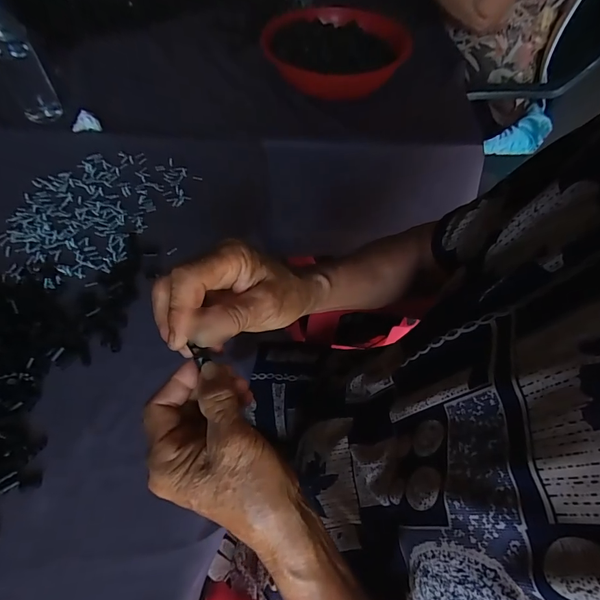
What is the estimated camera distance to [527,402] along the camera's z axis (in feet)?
0.666

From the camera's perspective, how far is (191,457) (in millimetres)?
208

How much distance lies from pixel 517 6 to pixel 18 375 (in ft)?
3.216

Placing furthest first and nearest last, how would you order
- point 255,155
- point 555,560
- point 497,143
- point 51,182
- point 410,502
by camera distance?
point 497,143, point 255,155, point 51,182, point 410,502, point 555,560

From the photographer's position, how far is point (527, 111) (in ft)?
2.966

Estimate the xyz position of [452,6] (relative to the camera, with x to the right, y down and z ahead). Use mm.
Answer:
(284, -537, 754)

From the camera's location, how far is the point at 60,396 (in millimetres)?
393

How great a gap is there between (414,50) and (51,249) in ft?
2.183

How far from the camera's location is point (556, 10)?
0.748m

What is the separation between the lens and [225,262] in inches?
9.81

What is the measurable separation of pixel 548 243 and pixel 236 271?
20.3 centimetres

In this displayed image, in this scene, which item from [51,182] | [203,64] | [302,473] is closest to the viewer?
[302,473]

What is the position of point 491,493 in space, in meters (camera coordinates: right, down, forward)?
(0.107, 0.108, 0.203)

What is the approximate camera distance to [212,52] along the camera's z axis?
0.788 meters

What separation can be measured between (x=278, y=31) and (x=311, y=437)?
0.664m

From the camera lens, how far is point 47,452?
36.1 centimetres

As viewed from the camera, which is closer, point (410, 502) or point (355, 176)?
point (410, 502)

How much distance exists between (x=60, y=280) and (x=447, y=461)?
18.25 inches

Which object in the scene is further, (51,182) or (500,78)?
(500,78)

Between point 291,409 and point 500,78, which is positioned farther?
point 500,78

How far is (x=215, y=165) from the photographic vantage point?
2.151ft

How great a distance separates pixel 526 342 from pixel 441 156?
1.689 feet

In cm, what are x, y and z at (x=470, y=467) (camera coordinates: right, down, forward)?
(10.4, 10.3, 22.4)
